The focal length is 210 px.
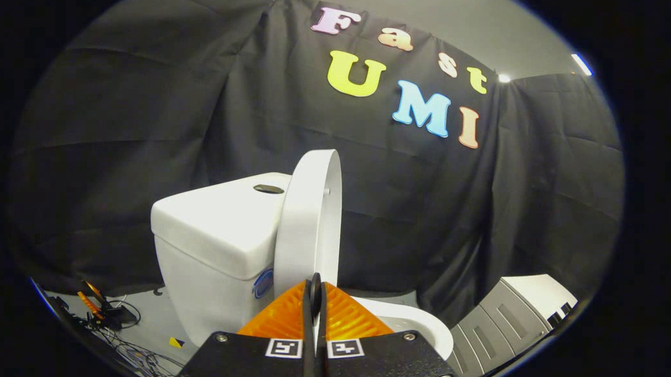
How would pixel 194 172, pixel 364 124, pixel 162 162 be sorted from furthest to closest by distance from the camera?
pixel 364 124 → pixel 194 172 → pixel 162 162

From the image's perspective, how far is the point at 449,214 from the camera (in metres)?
1.125

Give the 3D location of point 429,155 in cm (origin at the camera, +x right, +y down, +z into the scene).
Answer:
(51.5, -20.7, 107.2)

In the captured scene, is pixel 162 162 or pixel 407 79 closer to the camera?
pixel 162 162

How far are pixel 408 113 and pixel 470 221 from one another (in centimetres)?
81.1

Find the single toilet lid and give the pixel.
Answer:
[309, 213]

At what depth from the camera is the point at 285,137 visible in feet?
3.147

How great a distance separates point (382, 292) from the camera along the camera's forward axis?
1.151 meters

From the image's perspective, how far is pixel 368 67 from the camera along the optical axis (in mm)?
1022

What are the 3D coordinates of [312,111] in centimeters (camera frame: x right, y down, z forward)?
(-10.5, -43.6, 97.5)

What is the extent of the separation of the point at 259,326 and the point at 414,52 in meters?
1.612

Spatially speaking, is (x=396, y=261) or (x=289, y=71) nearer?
(x=289, y=71)

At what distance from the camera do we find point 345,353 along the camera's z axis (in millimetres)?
58

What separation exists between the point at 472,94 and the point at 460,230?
1078 millimetres

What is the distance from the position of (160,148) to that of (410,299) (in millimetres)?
1648

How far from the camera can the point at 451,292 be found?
1.002 meters

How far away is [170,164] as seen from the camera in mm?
690

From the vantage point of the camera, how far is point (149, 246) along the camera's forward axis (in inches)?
24.22
